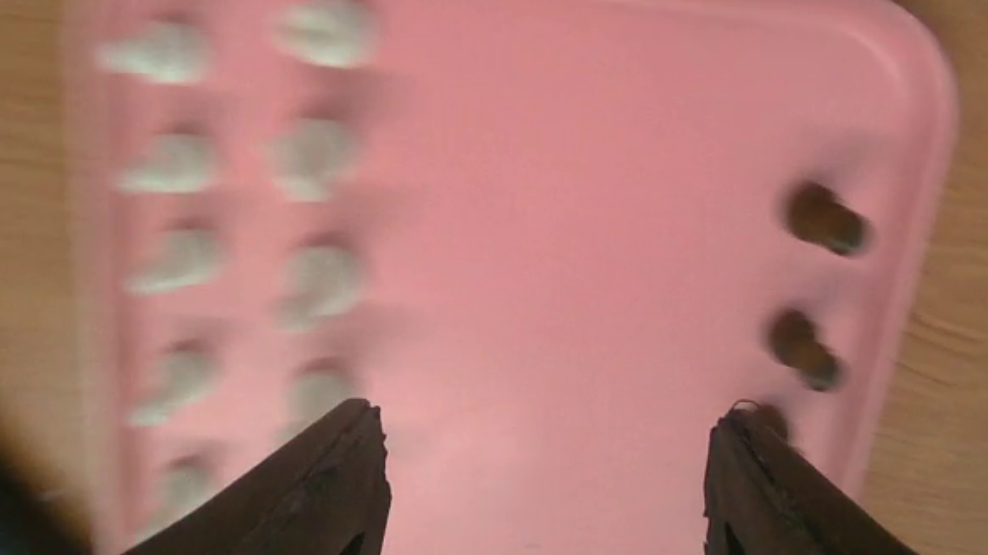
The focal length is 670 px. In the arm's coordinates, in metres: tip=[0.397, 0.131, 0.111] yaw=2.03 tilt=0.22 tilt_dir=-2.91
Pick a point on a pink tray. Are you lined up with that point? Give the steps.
Pink tray: at (589, 131)
Spot straight below the gripper: (537, 249)
Offset right in the picture ~ 0.014 m
Offset up in the picture ~ 0.033 m
Picture right, in the arm's axes = (cos(yaw), sin(yaw)) = (cos(2.03), sin(2.03)) = (-0.443, 0.896)
Picture up, in the arm's axes = (-sin(yaw), cos(yaw)) = (-0.896, -0.443)
Move = offset right * picture right + offset up * picture up = 0.014 * (-0.443, 0.896) + 0.033 * (-0.896, -0.443) = (-0.036, -0.002) m
Target = tip + move = (0.397, 0.131) + (-0.036, -0.002) = (0.361, 0.129) m
Distance to move = sqrt((-0.036)**2 + (-0.002)**2) = 0.036 m
Lined up (within 0.02 m)? 0.036 >= 0.02, so no
